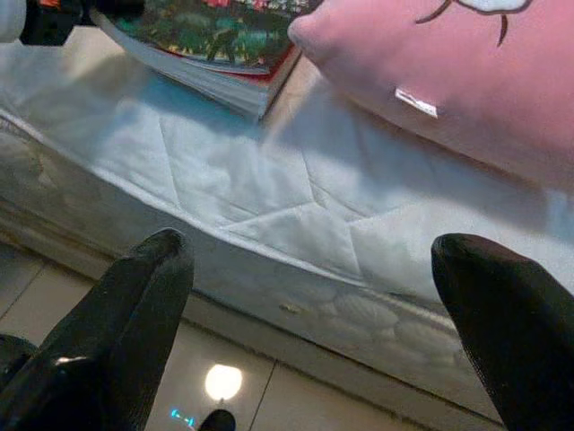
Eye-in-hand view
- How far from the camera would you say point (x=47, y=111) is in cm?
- 32.8cm.
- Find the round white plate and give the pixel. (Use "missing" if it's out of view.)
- missing
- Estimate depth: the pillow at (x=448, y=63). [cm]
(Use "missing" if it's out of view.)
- I'd estimate 21.0cm.
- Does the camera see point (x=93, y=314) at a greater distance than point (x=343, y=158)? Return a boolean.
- False
